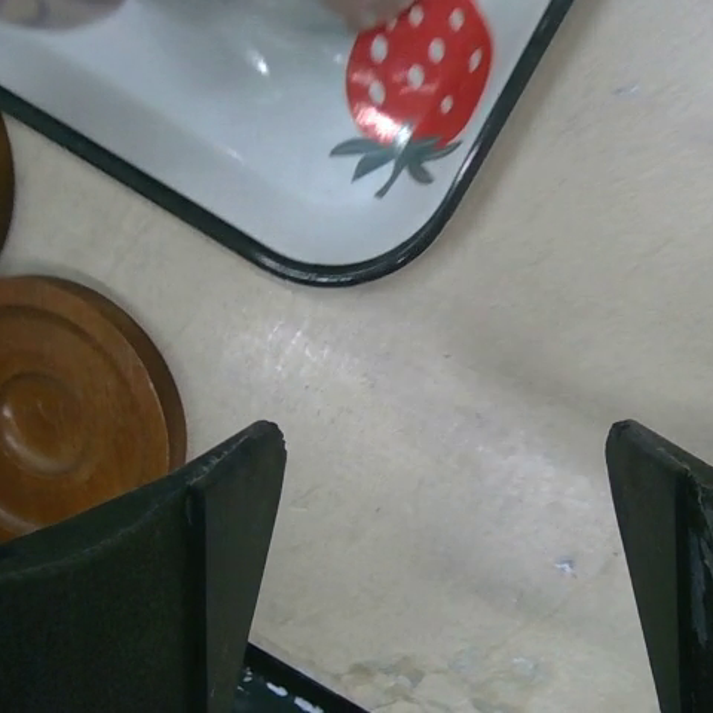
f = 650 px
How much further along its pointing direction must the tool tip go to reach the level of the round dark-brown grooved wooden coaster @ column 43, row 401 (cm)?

about 5.6 centimeters

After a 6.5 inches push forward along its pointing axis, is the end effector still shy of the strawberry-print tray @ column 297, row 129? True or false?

false

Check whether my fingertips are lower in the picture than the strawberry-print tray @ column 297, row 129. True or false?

true

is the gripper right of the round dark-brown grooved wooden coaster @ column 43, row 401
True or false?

true

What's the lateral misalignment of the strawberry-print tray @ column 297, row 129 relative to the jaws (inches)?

1.8 inches left

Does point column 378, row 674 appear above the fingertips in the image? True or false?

false

